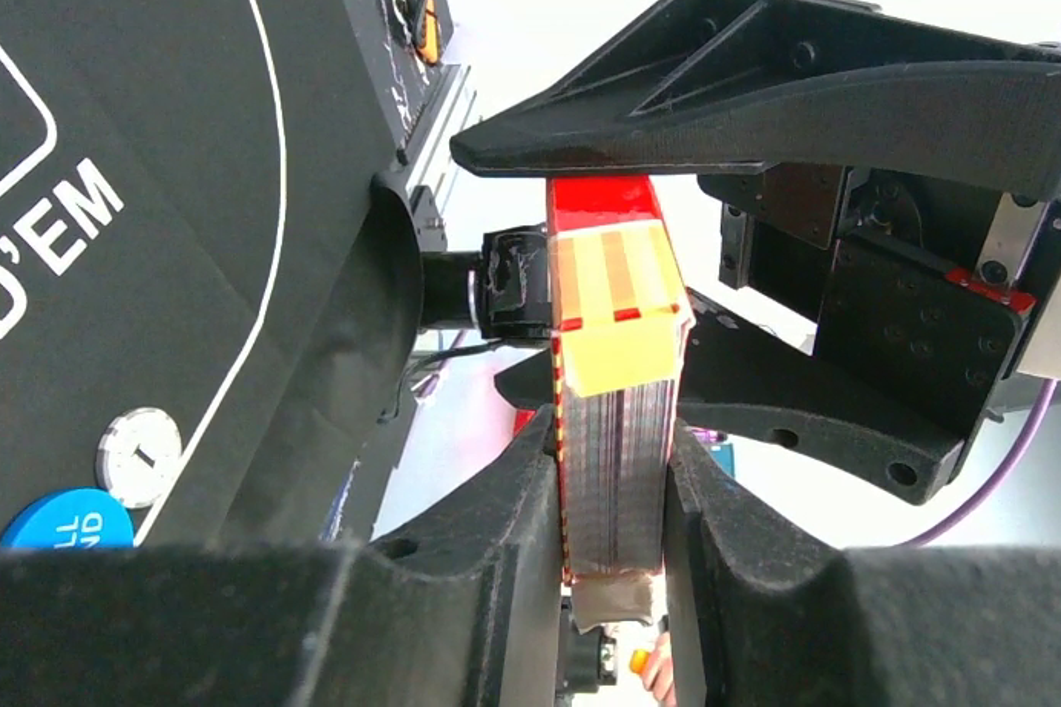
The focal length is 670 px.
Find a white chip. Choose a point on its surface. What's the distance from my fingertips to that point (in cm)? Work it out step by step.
Where the fingertips would meet: at (613, 424), depth ≈ 14.9 cm
White chip: at (137, 460), depth ≈ 26.0 cm
Forward = object depth − fingertip depth = 26.0 − 14.9 = 11.1 cm
Right of the fingertips ≈ -19.1 cm
Down from the fingertips ≈ 2.8 cm
Distance = √(forward² + right² + down²) = √(11.1² + (-19.1)² + 2.8²) = 22.3 cm
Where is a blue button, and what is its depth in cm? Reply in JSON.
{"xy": [74, 519], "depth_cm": 22.9}
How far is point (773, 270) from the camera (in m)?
0.200
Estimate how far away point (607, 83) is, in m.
0.152
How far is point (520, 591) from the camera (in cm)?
7.8
